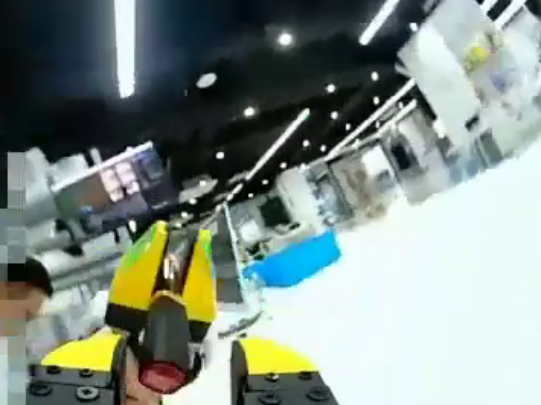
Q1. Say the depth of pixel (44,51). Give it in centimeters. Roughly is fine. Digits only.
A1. 194

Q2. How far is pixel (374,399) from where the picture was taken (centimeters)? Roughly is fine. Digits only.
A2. 22

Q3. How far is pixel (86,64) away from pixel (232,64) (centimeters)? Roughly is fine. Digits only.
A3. 163

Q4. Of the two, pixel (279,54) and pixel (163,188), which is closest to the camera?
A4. pixel (163,188)

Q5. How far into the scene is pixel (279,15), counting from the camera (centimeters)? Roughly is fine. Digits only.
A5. 299

